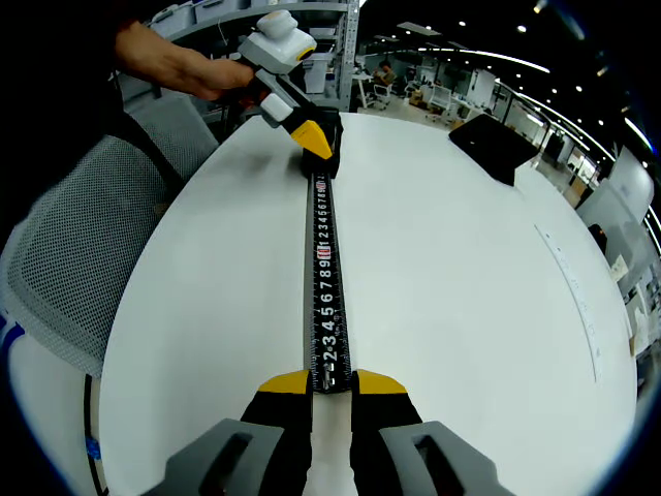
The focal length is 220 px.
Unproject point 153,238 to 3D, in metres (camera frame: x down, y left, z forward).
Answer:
(-0.026, 0.193, 0.174)

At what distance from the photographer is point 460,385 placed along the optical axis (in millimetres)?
118

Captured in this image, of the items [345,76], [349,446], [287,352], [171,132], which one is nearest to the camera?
[349,446]

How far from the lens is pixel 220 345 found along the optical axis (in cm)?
12.4

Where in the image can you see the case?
[333, 160]

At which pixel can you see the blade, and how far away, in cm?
(322, 271), 15.3 cm

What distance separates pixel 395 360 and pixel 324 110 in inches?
10.64

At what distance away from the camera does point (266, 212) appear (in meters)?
0.206

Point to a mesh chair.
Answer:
[77,259]

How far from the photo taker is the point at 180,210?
0.202m

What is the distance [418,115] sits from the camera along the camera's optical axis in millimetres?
3018

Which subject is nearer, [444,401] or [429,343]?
[444,401]

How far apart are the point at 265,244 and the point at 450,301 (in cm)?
16.3

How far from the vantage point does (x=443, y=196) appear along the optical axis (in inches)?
10.11

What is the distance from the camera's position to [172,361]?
11.0 cm

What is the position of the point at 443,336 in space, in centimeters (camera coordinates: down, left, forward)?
(5.5, -8.1, 14.2)

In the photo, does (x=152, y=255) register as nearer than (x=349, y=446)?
No

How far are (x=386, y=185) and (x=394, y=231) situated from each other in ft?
0.276

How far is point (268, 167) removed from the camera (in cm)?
26.3

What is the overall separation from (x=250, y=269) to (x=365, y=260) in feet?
0.304
